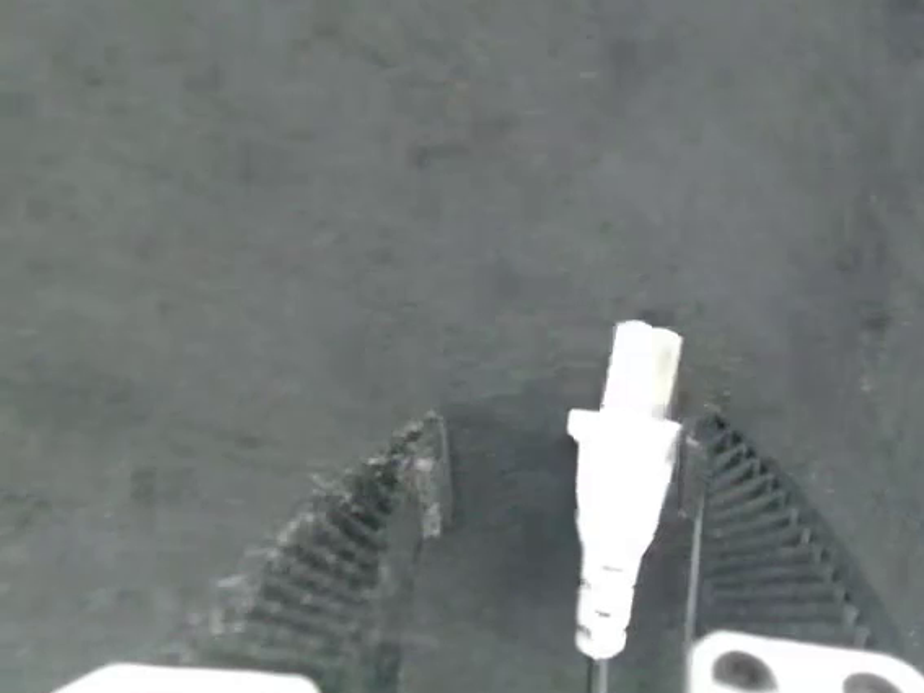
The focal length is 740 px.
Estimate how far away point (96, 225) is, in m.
0.106
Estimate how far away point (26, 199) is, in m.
0.103
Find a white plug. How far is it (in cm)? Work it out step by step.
Location: (628, 441)
Edges: (577, 490), (665, 491)
Apparent size = √((665 − 577)² + (491 − 490)²) = 88 px
True size ≈ 1.4 cm
Distance from the camera = focal length × true size ÷ apparent size = 740 × 1.4 ÷ 88 = 11.8 cm
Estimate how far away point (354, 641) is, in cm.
8.5
